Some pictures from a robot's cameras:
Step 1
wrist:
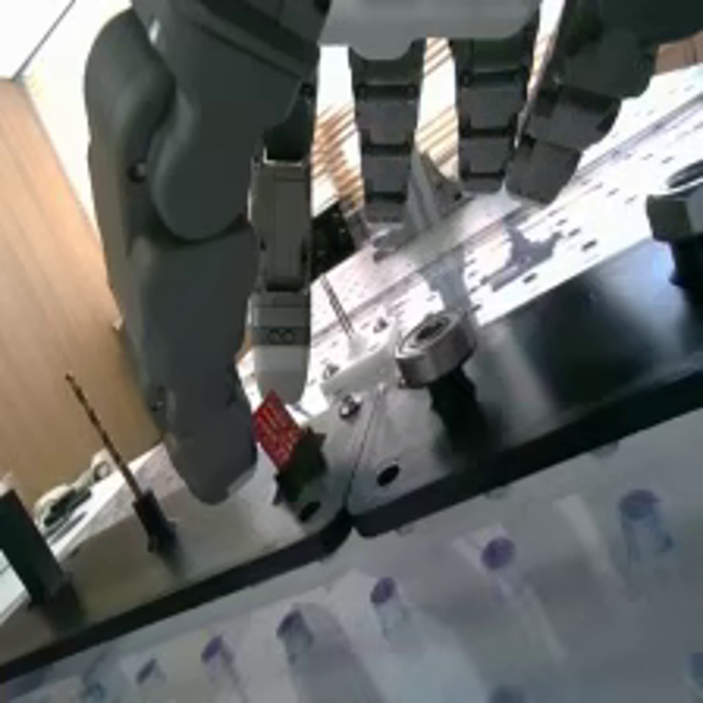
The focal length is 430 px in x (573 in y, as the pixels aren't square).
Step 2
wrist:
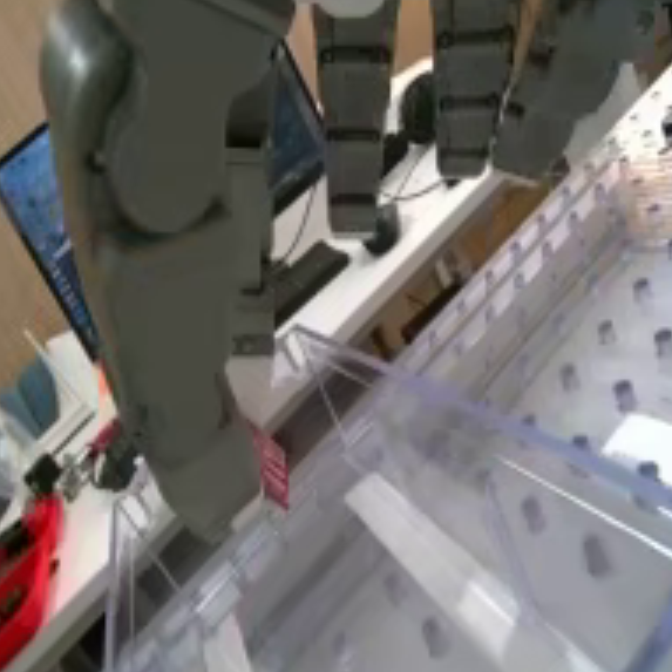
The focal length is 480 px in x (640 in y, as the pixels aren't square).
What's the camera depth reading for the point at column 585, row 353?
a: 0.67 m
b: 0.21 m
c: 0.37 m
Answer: b
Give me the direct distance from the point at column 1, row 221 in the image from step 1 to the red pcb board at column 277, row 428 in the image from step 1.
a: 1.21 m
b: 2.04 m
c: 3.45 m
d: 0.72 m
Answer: c
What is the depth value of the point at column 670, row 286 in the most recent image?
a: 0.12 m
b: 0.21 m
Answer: b
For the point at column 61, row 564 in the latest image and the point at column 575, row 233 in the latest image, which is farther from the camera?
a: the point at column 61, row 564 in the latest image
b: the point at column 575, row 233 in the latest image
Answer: a
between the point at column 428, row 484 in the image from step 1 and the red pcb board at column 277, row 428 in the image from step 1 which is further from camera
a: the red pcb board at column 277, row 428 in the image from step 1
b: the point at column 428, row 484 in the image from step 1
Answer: a
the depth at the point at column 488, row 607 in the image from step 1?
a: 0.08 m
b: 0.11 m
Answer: a
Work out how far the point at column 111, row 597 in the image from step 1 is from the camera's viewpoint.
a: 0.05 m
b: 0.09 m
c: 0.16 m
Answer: c
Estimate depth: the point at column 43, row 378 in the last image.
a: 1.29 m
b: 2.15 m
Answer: b
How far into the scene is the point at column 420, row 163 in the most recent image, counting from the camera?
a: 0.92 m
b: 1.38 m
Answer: a
